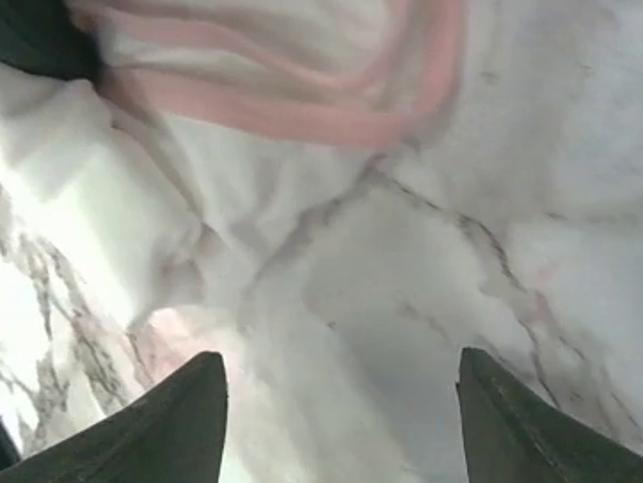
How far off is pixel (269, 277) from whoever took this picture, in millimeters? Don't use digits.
one hundred eighty millimetres
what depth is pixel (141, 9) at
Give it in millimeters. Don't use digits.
one hundred seventy-four millimetres
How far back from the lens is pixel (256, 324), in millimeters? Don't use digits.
one hundred eighty-six millimetres
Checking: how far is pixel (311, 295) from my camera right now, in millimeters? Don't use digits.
one hundred seventy-four millimetres
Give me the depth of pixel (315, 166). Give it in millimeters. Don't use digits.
one hundred fifty-nine millimetres
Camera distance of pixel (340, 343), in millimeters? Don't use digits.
one hundred seventy-three millimetres
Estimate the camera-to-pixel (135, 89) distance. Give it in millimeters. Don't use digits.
one hundred sixty-nine millimetres
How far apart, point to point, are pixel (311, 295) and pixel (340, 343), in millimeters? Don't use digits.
fourteen millimetres
